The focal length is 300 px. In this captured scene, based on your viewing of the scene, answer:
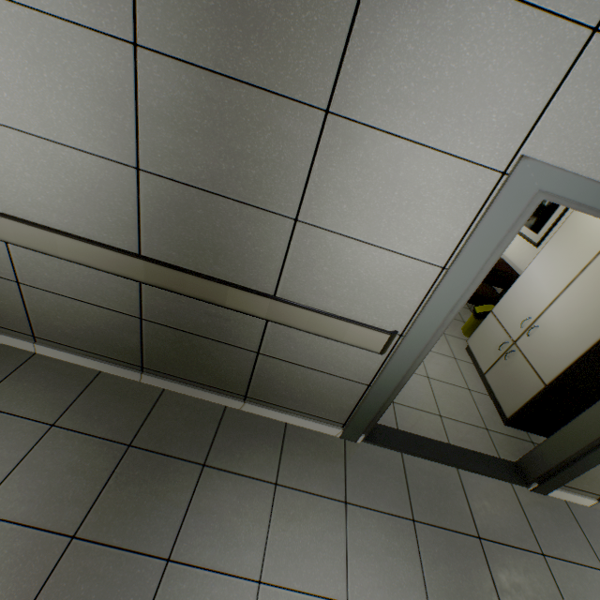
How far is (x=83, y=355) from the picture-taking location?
7.48ft

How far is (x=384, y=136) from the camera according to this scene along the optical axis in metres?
1.29

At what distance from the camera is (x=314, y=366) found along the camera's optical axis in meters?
2.08

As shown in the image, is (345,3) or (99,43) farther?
(99,43)

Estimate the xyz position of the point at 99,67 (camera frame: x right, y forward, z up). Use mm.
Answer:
(-844, 1266, 979)

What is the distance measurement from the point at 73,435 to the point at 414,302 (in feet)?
7.50

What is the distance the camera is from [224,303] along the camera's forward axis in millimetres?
1812

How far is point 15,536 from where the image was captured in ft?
4.91

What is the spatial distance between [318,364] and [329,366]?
3.1 inches

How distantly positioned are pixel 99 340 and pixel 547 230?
17.2ft

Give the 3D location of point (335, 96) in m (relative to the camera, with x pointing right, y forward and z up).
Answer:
(0.14, 1.23, 0.83)

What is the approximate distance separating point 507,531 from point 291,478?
5.49 feet

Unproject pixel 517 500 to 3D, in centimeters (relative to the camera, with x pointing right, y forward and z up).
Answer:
(177, 245, -164)

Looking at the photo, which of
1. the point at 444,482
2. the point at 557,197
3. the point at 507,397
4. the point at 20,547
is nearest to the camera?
the point at 557,197

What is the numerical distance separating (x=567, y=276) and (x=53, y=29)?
3990 millimetres

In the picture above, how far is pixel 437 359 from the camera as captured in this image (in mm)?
3697

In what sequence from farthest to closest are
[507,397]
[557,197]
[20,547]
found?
[507,397]
[20,547]
[557,197]

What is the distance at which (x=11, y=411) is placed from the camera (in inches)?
76.3

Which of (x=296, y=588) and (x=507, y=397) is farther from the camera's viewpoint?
(x=507, y=397)

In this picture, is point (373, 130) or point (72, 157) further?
point (72, 157)

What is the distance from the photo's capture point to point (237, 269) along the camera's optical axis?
172 centimetres

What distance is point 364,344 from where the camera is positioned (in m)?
1.87

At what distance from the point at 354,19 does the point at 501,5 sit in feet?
1.63
